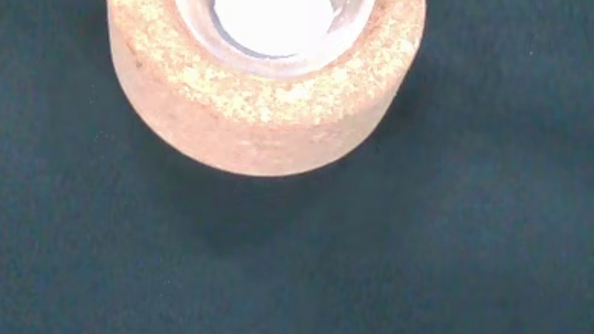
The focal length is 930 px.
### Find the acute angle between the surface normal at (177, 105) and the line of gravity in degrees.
87 degrees.

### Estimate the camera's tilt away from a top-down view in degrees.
26 degrees.

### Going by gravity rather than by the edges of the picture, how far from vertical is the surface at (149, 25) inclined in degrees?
78 degrees.

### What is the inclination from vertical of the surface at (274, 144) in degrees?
3 degrees.

